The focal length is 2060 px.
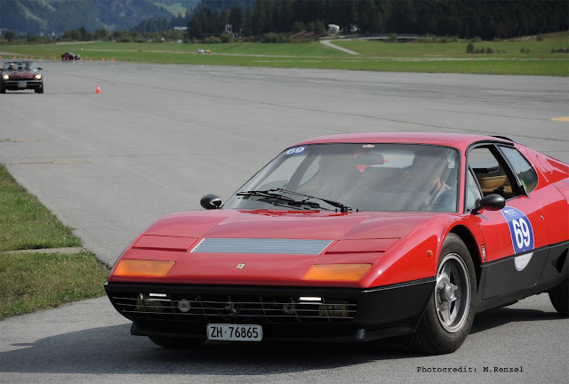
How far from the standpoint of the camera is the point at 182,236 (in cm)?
1233

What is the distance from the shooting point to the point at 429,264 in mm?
11384

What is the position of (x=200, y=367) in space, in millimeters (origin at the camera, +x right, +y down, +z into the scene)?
(-477, 998, 11680)

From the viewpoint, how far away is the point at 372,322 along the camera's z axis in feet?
36.0

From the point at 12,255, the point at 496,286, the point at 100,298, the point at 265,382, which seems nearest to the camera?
the point at 265,382

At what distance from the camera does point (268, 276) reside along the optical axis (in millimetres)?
11018

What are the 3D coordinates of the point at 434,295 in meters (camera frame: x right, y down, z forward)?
(0.83, 0.58, 11.45)

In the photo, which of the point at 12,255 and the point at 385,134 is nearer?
the point at 385,134

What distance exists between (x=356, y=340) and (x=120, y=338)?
10.1 ft

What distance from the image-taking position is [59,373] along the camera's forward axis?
11.6 metres

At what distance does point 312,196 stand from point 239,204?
57 cm

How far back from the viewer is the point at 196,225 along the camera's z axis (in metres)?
12.6

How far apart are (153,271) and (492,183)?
407 centimetres

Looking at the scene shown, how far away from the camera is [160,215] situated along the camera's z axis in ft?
82.0

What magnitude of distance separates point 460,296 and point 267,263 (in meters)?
1.50

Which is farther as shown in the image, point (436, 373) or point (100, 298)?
point (100, 298)

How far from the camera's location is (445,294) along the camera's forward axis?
11859mm

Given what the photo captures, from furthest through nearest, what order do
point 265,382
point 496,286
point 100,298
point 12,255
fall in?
point 12,255 > point 100,298 > point 496,286 > point 265,382

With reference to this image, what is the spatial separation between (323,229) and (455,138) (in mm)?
2435

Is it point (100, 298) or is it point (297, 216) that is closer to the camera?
point (297, 216)

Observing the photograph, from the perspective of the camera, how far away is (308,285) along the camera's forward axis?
10855mm

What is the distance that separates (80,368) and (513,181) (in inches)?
159

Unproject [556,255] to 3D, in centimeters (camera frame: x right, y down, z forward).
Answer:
(192, 45, 1450)
